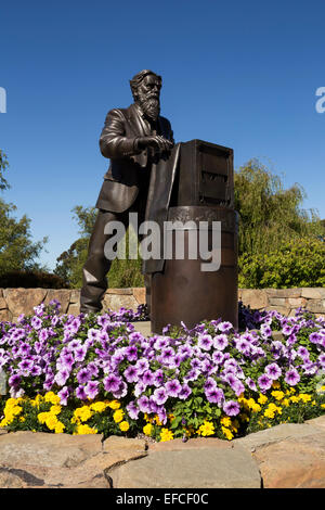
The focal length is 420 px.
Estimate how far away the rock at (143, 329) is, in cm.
440.6
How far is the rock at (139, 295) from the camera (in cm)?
721.1
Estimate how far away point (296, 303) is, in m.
7.750
